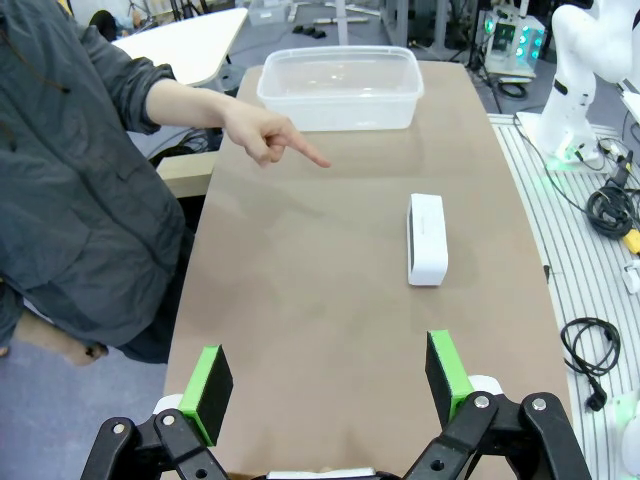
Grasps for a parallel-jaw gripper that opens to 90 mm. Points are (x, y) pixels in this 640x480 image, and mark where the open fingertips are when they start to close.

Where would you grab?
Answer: [[400, 232], [451, 247]]

